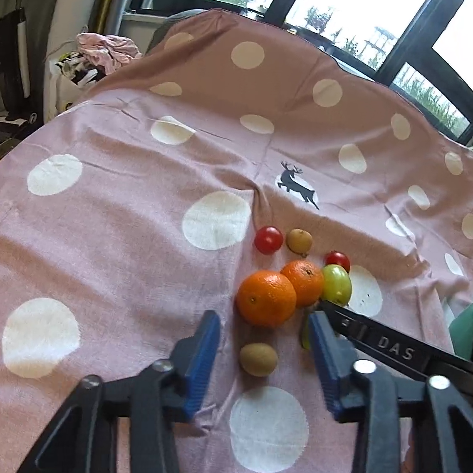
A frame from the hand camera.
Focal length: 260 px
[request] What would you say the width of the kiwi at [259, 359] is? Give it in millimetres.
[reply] roughly 27 mm
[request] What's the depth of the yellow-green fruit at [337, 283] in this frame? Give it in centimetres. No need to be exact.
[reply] Estimated at 23 cm.
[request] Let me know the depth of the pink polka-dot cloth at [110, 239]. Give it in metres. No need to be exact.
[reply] That's 0.18 m.
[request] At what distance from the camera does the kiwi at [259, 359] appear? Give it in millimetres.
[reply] Close to 163 mm.
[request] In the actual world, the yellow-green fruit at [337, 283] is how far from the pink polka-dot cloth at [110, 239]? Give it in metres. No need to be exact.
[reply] Best guess: 0.21 m.
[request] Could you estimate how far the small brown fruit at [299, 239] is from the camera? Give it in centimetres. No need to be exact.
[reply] 26 cm or so.
